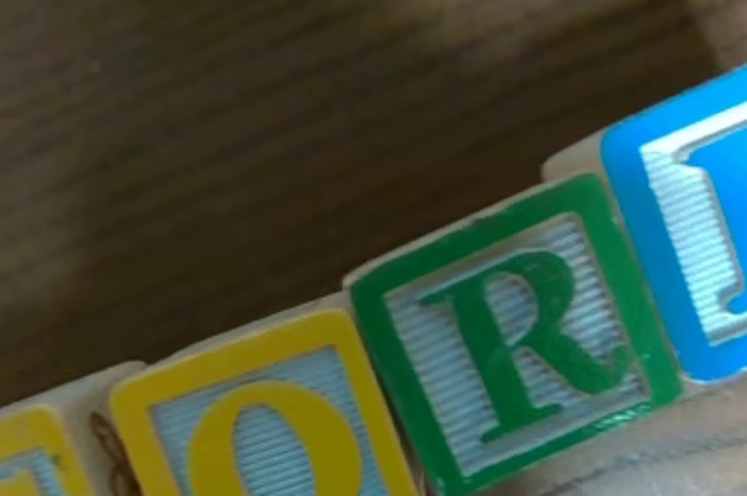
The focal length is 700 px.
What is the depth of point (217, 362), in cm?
7.7
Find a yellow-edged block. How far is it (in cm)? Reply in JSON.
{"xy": [255, 426], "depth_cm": 7.7}
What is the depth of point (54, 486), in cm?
7.9
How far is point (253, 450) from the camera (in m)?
0.078
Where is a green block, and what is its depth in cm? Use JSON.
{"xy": [508, 319], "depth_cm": 7.5}
